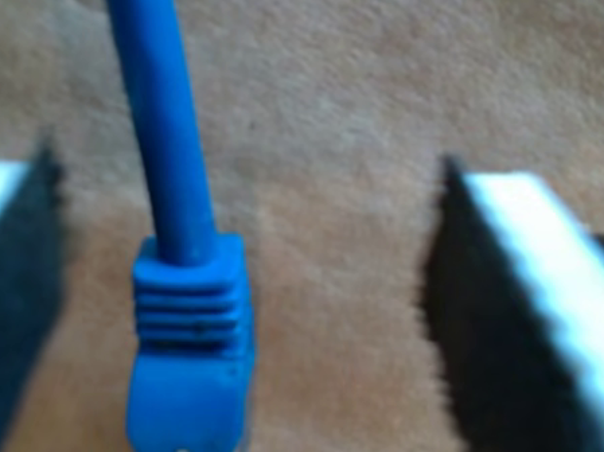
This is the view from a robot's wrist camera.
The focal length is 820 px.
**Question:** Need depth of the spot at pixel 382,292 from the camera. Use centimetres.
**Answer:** That's 11.1 centimetres.

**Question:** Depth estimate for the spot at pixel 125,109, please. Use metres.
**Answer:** About 0.097 metres from the camera.

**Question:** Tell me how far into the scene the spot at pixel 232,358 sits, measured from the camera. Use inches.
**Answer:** The camera is 3.6 inches from the spot at pixel 232,358.

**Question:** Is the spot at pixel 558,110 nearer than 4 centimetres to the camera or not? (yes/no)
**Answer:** No

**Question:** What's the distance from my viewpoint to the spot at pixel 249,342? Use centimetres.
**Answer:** Roughly 9.9 centimetres.

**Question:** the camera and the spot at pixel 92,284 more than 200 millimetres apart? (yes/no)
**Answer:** No

